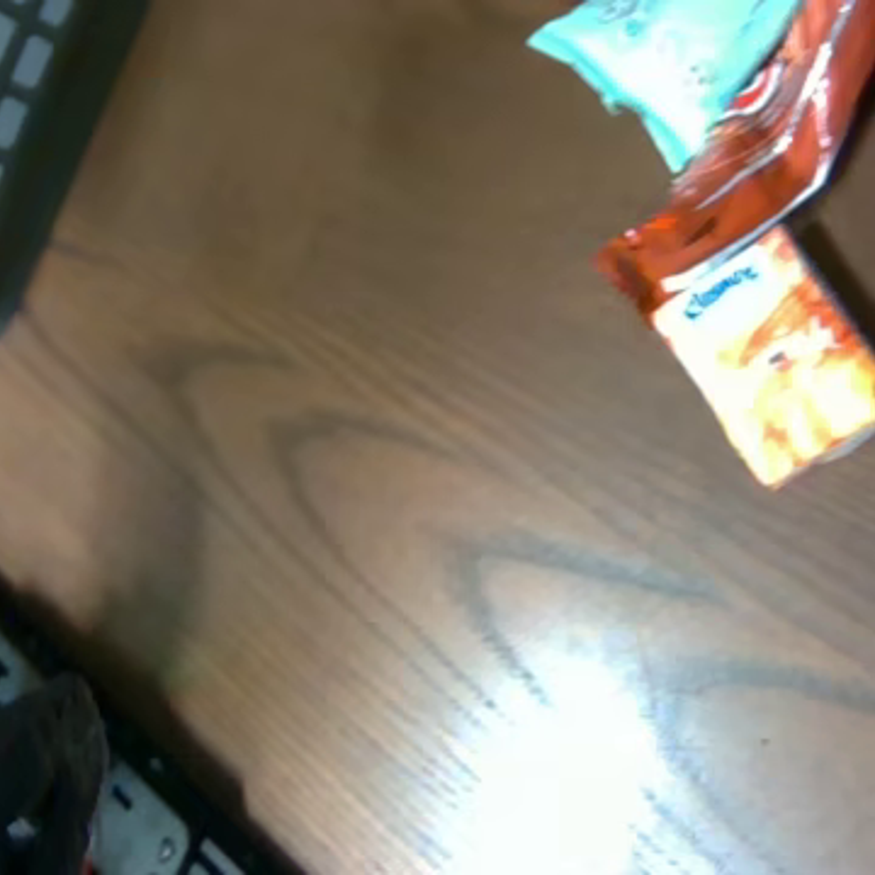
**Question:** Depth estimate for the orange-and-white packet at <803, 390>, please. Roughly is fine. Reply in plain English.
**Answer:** The depth is 0.25 meters.

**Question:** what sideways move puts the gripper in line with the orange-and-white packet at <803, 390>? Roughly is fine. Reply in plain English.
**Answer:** Best guess: 0.10 meters right.

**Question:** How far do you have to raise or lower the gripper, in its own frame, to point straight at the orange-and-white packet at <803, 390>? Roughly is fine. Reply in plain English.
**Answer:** You'd move 0.02 meters down.

